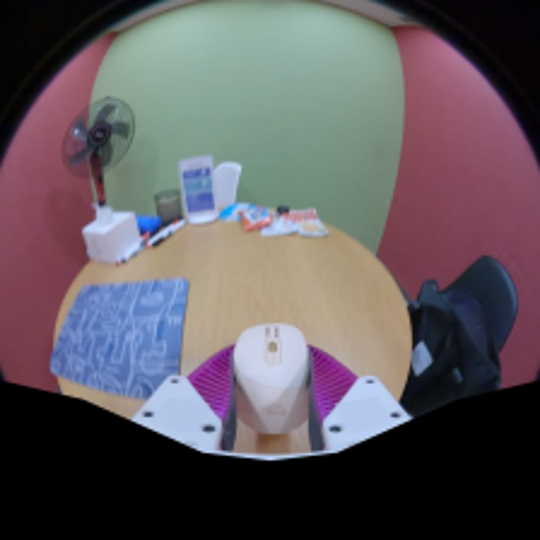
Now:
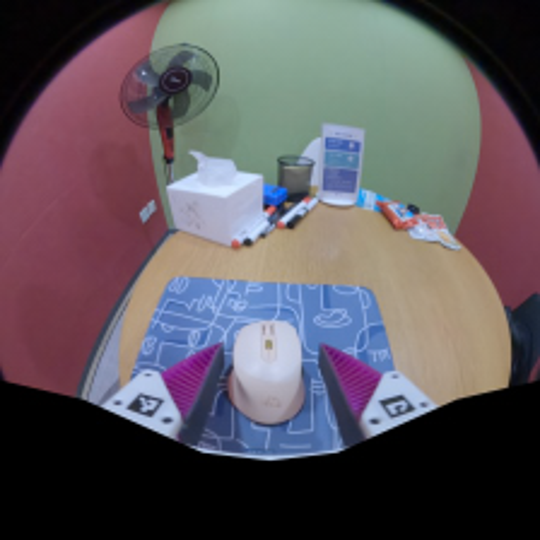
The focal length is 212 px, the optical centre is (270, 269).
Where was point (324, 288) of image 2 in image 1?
[155, 282]
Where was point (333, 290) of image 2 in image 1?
[161, 282]
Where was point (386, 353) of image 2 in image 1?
[180, 321]
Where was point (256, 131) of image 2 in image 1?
[173, 165]
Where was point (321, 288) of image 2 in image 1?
[153, 282]
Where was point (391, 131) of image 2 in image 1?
[296, 141]
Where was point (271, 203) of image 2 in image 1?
[146, 230]
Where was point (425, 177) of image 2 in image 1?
[338, 177]
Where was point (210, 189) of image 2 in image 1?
[100, 228]
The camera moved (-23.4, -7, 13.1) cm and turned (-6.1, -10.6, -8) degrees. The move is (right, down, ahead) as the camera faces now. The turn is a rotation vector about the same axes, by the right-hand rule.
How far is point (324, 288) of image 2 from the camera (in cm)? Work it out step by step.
Same point in image 1: (155, 282)
Lens distortion: too large to triangulate
Estimated depth ≈ 28.9 cm
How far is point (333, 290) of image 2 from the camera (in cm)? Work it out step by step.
Same point in image 1: (161, 282)
Lens distortion: too large to triangulate
Estimated depth ≈ 28.6 cm
